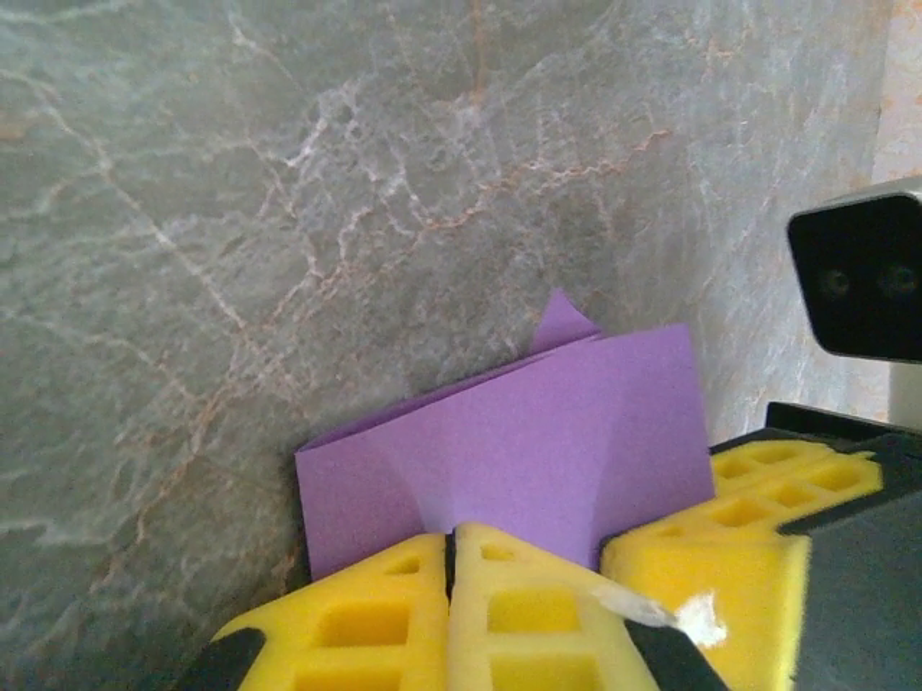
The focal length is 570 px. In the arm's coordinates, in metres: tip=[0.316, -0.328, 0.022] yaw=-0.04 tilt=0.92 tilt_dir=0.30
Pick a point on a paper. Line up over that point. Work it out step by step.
Paper: at (568, 446)
Going straight down, the gripper lands at: (425, 540)
Gap right in the picture ≈ 0.032 m
Gap up in the picture ≈ 0.010 m
Picture right, in the arm's axes = (cos(yaw), sin(yaw)) = (cos(-0.04), sin(-0.04)) = (0.999, -0.040)
Picture up, in the arm's axes = (-sin(yaw), cos(yaw)) = (0.040, 0.999)
Move = gap right * picture right + gap up * picture up = 0.032 * (0.999, -0.040) + 0.010 * (0.040, 0.999) = (0.032, 0.009) m
New position = tip + move = (0.316, -0.328) + (0.032, 0.009) = (0.348, -0.319) m
Distance to move = sqrt(0.032^2 + 0.009^2) = 0.033 m
Already lined up (within 0.02 m)? 0.033 >= 0.02, so no
